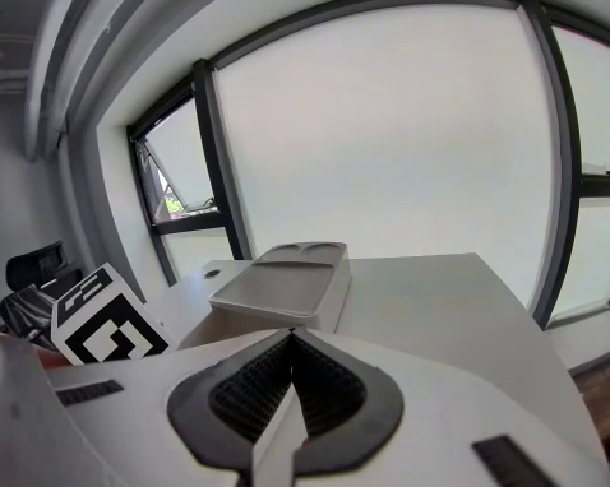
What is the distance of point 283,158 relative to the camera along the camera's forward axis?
85.5 centimetres

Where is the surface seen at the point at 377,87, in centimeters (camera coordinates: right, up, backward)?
(29.9, 62.4, -62.1)

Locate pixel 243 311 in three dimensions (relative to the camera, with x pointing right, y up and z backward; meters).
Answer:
(-0.091, -0.103, -0.271)

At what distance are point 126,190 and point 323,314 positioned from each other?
5.545ft

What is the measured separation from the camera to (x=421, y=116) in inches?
24.08

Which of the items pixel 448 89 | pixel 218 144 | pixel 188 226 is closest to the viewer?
pixel 448 89

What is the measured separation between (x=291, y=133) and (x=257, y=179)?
289 millimetres

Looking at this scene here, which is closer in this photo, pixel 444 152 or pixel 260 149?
pixel 444 152

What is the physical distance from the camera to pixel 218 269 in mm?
641

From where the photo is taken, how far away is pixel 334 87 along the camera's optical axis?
66.9 centimetres

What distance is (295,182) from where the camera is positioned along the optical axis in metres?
0.882

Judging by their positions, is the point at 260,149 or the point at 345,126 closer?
the point at 345,126

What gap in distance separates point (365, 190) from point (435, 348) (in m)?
0.683

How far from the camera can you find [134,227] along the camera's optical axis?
3.866 ft

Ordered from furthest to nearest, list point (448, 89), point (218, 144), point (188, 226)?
point (188, 226) > point (218, 144) > point (448, 89)

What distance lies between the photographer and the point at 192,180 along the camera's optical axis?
1.224 m

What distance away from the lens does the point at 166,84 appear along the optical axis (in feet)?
2.554

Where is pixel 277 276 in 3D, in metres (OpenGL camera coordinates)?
(-0.051, -0.061, -0.353)

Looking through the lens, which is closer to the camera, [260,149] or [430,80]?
[430,80]

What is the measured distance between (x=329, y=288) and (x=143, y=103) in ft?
5.233

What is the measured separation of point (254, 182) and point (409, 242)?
802mm

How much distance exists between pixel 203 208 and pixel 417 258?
1.383 metres

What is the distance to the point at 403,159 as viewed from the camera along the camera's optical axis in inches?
27.46
